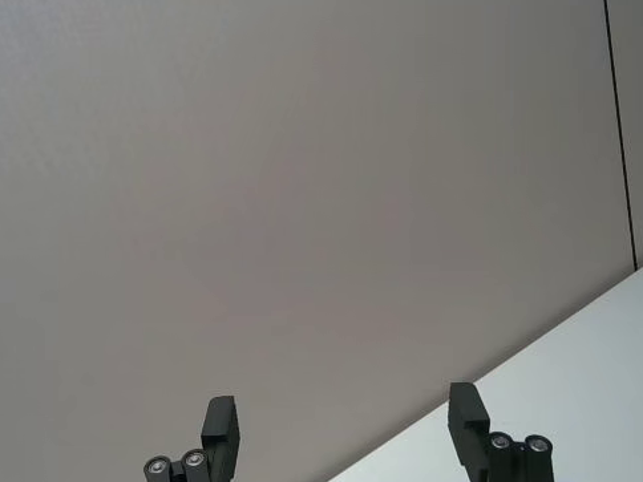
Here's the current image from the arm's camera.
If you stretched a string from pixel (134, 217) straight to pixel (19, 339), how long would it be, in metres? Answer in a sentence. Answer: Measured in 3D, the distance from pixel (134, 217) to pixel (19, 339) is 0.090 metres.
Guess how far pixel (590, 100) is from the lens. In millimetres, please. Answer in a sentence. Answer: Relative to the camera, pixel (590, 100) sits at a depth of 477 millimetres.
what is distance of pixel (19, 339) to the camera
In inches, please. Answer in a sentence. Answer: From where the picture was taken, pixel (19, 339) is about 11.1 inches away.
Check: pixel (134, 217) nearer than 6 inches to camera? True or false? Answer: False
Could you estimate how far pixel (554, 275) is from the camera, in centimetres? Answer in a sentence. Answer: The estimated depth of pixel (554, 275) from the camera is 48.9 centimetres.
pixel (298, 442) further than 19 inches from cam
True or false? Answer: False
